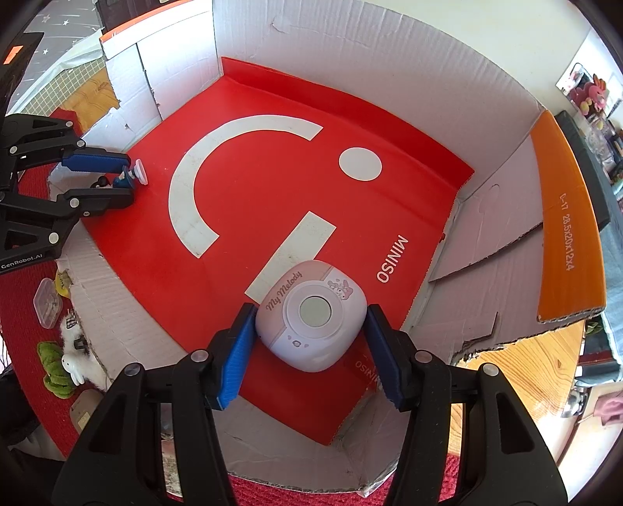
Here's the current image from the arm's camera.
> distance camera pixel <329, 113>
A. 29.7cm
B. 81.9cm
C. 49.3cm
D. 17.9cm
D. 17.9cm
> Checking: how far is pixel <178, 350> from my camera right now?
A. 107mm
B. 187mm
A. 107mm
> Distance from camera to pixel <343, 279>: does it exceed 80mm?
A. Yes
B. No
A. Yes
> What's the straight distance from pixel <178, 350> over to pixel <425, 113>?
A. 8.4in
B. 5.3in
A. 8.4in
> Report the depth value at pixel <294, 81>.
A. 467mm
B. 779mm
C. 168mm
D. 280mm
C. 168mm
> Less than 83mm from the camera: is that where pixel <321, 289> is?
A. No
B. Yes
A. No
